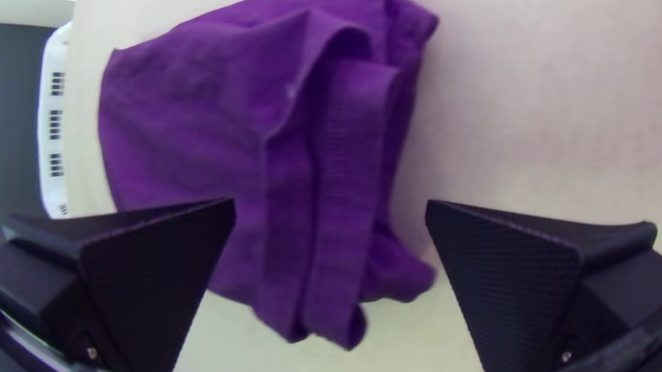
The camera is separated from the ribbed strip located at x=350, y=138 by 10.0 centimetres.
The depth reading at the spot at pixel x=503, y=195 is 13.8 centimetres.
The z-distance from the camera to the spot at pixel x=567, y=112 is 11.4 centimetres.
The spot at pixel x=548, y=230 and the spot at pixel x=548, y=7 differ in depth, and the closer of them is the spot at pixel x=548, y=230.
